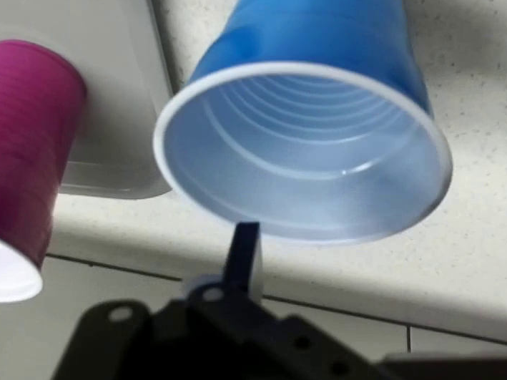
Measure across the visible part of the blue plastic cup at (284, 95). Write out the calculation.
Physical size ≈ 7.8 cm
Opposite edges: (155, 132), (414, 59)
Apparent size = √((414 − 155)² + (132 − 59)²) = 269 px
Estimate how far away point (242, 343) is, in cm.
9.4
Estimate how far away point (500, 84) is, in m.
0.278
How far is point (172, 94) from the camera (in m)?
0.288
